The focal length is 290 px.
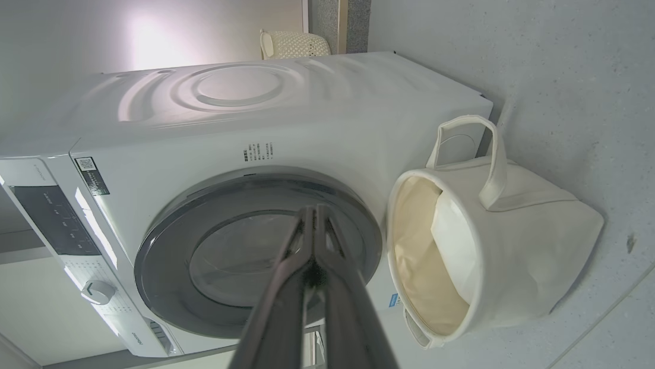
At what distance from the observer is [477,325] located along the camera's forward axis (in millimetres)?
397

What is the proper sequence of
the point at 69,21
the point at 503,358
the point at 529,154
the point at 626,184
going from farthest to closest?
the point at 69,21
the point at 503,358
the point at 529,154
the point at 626,184

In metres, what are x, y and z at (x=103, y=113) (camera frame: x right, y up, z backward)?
(-0.387, 0.123, -0.479)

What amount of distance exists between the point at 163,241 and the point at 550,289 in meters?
0.570

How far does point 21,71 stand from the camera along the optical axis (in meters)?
0.968

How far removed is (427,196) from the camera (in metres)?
0.587

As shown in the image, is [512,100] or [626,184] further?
[512,100]

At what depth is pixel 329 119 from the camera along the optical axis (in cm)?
47.9

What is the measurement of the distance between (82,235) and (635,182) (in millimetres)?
824

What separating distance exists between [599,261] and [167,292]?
0.726 meters

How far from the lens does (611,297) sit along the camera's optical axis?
0.434 metres

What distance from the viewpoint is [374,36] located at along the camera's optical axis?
90.2 cm

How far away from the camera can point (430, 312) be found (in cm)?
59.2

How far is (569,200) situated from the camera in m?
0.435

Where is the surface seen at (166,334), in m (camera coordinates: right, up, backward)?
(-0.376, -0.352, -0.674)

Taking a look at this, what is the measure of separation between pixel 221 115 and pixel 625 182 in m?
0.605

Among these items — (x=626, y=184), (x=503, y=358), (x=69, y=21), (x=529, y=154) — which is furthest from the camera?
(x=69, y=21)

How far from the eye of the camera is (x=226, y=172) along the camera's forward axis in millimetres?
474

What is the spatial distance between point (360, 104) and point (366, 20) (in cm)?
52.0

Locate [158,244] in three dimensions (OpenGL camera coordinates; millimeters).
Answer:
(-275, -98, -466)

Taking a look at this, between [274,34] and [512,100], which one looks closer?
[512,100]

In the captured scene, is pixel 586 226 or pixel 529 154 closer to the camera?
pixel 586 226

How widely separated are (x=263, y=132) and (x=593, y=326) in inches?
23.61
